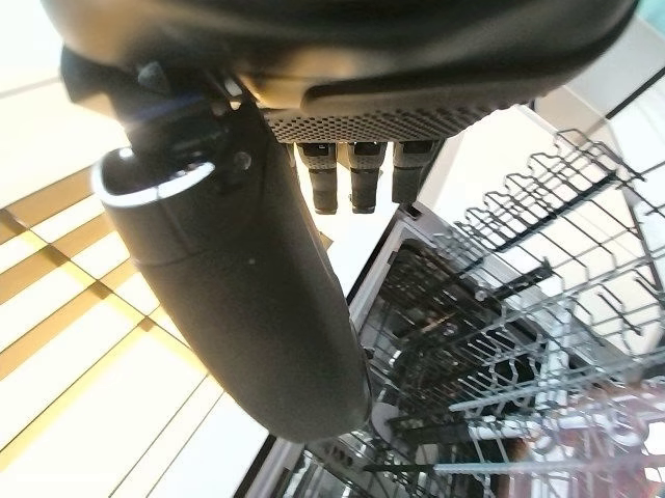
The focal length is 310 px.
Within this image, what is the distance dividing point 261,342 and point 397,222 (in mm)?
522

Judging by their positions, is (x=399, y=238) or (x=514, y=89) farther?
(x=399, y=238)

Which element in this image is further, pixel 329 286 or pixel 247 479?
pixel 247 479

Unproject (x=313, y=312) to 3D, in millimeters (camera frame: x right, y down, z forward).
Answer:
(-4, 11, 65)

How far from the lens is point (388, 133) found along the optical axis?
0.256ft

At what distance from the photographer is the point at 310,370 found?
0.236 ft

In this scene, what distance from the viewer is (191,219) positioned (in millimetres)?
50

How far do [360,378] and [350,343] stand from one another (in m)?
0.013

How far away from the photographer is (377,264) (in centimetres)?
49.0

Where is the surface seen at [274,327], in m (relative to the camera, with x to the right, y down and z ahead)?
(-0.012, 0.014, 0.063)

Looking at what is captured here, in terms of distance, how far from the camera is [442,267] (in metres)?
0.568

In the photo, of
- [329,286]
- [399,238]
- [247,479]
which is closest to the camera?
[329,286]

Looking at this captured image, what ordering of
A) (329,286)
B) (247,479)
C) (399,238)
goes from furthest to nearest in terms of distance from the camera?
(399,238)
(247,479)
(329,286)

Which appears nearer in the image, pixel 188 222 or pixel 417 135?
pixel 188 222

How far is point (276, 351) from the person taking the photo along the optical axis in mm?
66

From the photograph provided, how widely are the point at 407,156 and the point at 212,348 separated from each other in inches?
3.75

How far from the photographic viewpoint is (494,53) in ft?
0.151

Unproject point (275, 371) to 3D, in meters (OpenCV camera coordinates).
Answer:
(-0.013, 0.025, 0.069)

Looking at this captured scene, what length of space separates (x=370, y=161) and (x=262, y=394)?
0.324 feet

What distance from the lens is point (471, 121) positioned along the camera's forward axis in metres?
0.070

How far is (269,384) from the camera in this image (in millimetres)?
71

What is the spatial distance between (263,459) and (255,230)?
29.1 cm
